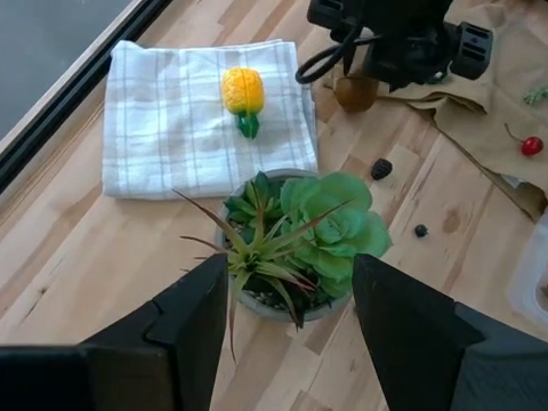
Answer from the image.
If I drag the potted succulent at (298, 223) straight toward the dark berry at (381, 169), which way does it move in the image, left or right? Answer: right
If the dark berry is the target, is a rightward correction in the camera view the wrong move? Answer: no
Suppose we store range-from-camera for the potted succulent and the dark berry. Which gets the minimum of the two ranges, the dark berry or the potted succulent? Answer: the potted succulent
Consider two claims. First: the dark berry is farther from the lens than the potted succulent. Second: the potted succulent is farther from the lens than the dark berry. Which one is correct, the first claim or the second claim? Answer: the first claim
